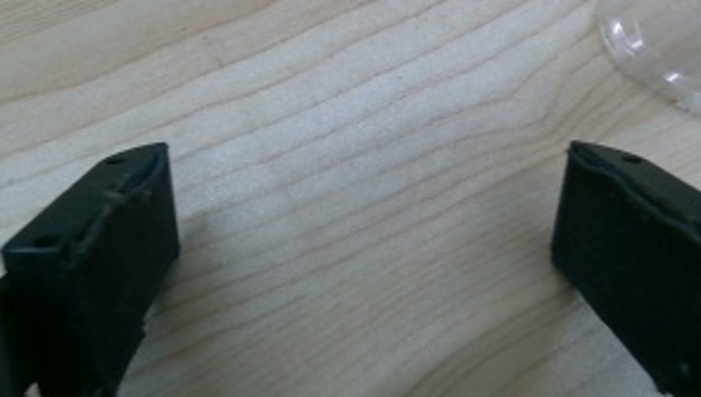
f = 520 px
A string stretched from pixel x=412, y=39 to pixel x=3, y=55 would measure 9.6 cm.
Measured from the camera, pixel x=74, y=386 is 6.6 cm away.
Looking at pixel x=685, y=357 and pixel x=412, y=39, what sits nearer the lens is pixel x=685, y=357.
